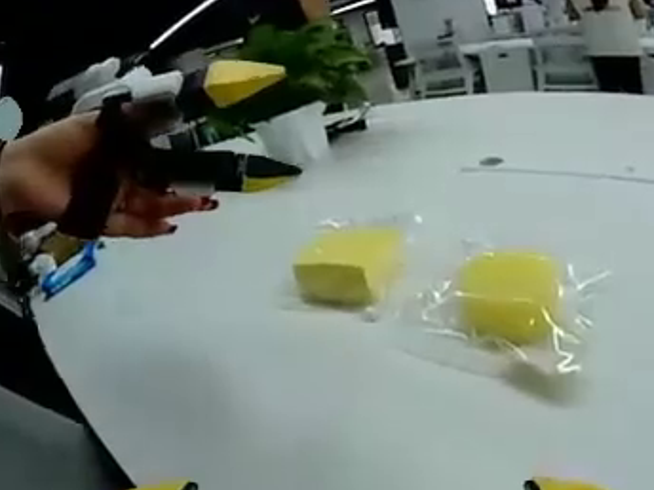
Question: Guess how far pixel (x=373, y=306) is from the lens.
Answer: ~0.365 m

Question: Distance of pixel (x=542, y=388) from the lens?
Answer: ~0.222 m

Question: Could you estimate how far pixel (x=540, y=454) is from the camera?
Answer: ~0.183 m

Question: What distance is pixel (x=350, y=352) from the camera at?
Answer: ~0.320 m

